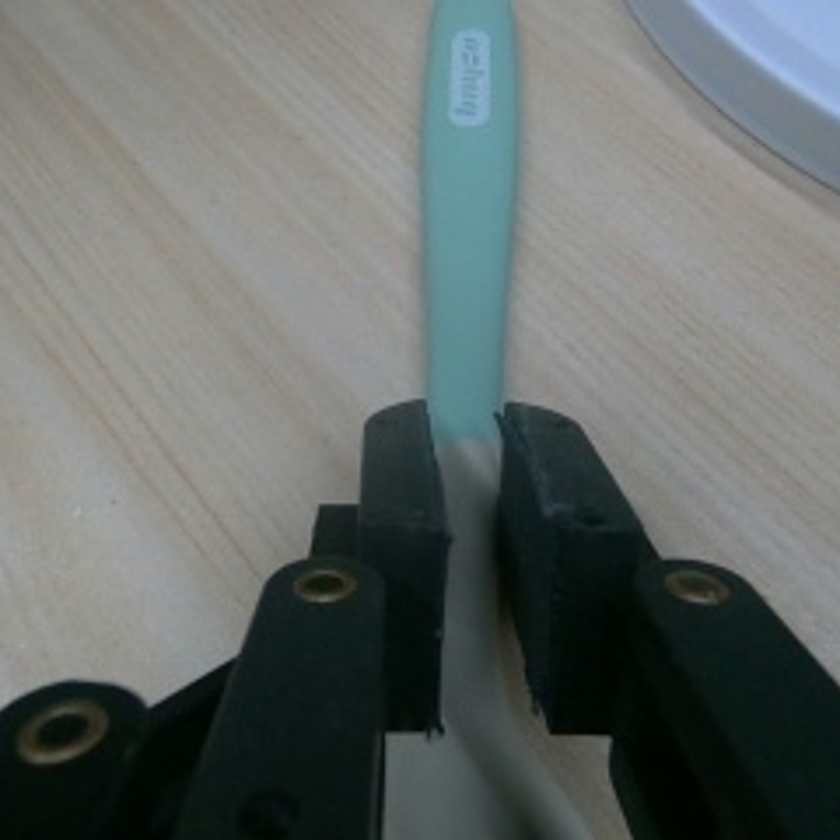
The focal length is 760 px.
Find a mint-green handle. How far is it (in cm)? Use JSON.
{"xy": [467, 169], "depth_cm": 13.6}
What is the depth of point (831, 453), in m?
0.116
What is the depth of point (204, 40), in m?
0.157
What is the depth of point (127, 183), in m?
0.142
